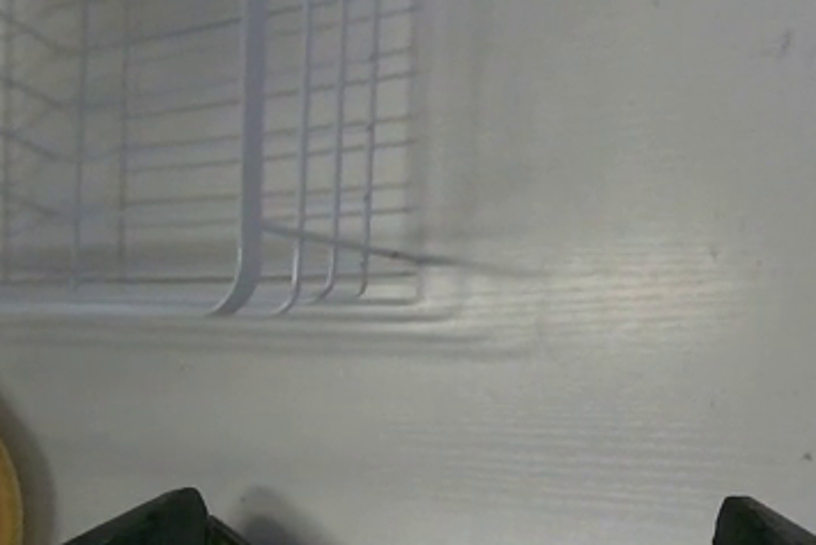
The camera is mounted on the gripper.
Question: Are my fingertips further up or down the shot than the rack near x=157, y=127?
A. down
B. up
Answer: A

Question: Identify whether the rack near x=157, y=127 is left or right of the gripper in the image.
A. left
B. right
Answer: A

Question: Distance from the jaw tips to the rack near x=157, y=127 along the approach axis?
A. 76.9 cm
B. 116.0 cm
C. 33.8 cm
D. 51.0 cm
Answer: C

